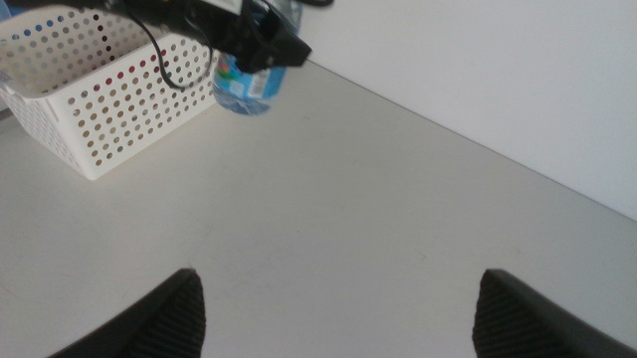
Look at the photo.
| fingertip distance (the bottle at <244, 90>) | 30 cm |
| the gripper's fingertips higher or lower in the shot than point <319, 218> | lower |
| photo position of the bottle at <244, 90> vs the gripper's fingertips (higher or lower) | higher |
